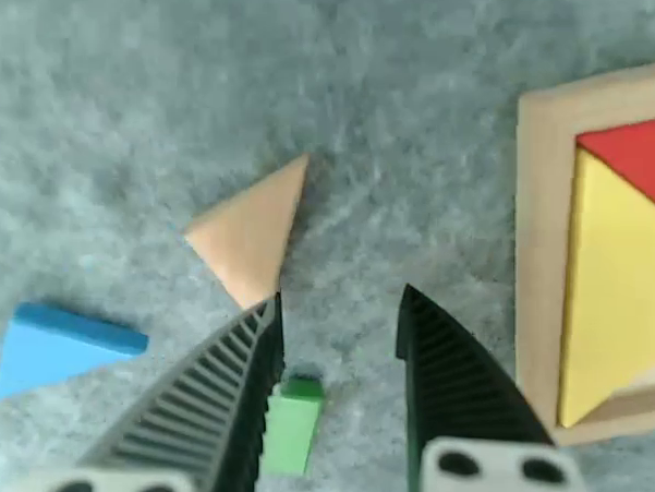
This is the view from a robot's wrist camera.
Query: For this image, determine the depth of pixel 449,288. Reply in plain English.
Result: Roughly 136 mm.
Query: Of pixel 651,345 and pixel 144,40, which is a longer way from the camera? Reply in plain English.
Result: Pixel 651,345, it's more distant.
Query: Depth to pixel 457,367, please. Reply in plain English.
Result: Close to 97 mm.
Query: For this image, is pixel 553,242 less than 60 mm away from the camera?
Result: No.
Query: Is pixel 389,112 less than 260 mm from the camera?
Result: Yes.
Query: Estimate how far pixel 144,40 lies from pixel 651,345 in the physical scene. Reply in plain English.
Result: About 148 mm, straight-line.
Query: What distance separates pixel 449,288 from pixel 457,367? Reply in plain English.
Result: Looks like 41 mm.
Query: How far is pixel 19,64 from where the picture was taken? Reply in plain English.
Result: It's roughly 103 mm from the lens.
